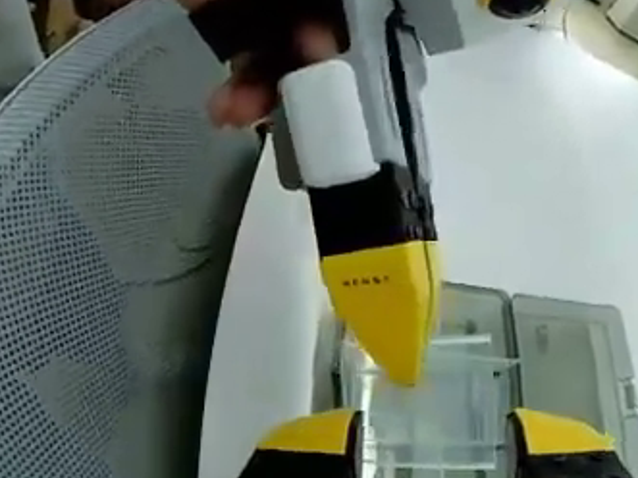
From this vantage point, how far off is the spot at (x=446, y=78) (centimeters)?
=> 47.7cm
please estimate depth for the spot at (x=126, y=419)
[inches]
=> 8.6in
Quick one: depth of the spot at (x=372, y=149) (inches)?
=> 3.9in
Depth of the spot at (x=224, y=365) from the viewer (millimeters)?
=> 258mm
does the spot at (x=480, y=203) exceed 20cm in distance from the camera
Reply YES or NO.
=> YES
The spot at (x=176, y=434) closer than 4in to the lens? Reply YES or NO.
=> NO
